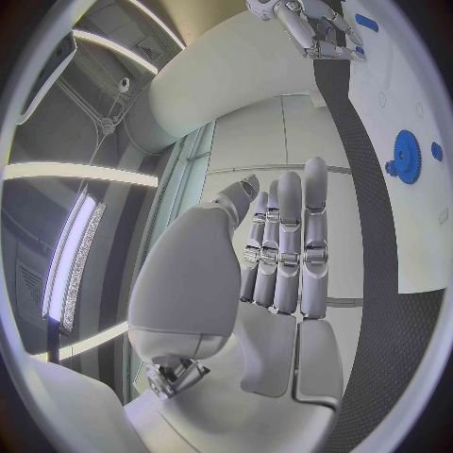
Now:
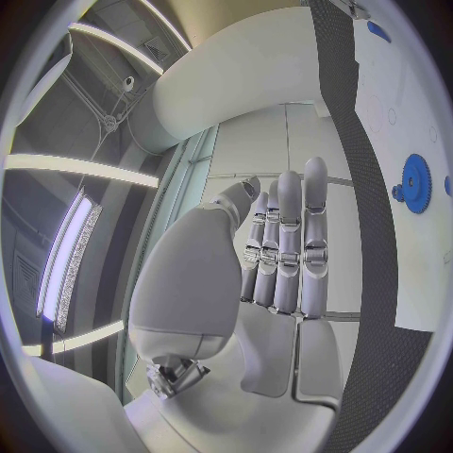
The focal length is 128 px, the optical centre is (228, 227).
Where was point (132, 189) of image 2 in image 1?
[132, 189]
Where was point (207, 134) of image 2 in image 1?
[204, 130]
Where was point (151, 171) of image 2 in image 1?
[150, 170]
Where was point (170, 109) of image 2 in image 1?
[166, 107]
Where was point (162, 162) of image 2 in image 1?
[161, 161]
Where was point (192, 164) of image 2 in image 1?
[191, 162]
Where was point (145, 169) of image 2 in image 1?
[144, 169]
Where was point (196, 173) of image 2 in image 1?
[195, 170]
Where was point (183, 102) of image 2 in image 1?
[179, 100]
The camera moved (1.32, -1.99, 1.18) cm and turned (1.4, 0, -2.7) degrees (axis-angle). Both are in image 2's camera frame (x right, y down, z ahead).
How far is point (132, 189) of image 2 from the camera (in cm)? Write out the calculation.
Match in image 1: (132, 189)
Lens distortion: too large to triangulate
Estimated depth ≈ 165.7 cm
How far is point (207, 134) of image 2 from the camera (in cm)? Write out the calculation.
Match in image 1: (204, 130)
Lens distortion: too large to triangulate
Estimated depth ≈ 210.2 cm
